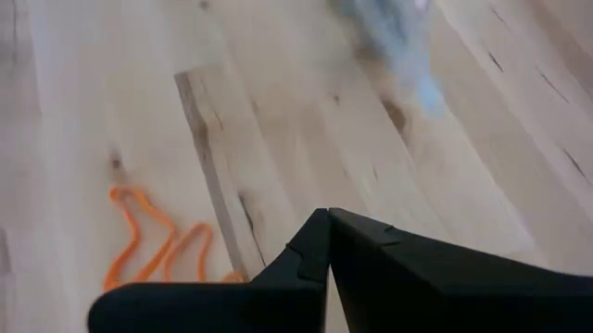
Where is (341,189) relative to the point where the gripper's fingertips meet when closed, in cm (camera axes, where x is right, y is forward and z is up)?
(1.7, 8.1, 0.6)

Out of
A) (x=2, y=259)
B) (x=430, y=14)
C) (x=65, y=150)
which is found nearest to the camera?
(x=2, y=259)

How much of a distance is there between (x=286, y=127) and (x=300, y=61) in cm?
5.6

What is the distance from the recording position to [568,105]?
219mm

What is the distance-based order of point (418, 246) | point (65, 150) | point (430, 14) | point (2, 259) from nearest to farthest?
point (418, 246) → point (2, 259) → point (65, 150) → point (430, 14)

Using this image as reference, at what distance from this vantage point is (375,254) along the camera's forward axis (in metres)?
0.066

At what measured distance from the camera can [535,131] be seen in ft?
0.691

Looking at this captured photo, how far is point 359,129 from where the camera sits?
205 mm

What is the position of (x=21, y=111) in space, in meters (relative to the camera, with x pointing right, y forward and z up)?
(-0.187, 0.200, 0.039)

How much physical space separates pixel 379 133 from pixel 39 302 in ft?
0.732

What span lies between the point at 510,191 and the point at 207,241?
19.6 cm

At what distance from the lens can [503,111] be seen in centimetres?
21.5

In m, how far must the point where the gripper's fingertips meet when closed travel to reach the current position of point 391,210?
0.091

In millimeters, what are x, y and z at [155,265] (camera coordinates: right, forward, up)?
(-82, 171, -55)

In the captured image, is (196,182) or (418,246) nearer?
(418,246)

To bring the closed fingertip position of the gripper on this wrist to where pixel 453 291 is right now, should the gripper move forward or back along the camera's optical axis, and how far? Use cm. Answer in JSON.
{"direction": "back", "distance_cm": 7.3}

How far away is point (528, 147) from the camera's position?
20.6cm

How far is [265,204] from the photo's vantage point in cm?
18.5

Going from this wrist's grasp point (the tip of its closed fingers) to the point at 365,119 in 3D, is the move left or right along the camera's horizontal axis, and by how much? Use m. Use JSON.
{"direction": "right", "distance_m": 0.036}

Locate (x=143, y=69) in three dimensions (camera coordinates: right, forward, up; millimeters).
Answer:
(-112, 215, 71)

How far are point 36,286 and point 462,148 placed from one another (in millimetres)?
272

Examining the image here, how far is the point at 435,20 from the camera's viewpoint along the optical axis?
0.242 meters

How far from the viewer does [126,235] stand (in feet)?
0.576

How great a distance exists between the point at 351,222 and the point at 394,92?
156mm

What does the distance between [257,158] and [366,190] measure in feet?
0.239

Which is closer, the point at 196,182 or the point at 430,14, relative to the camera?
the point at 196,182
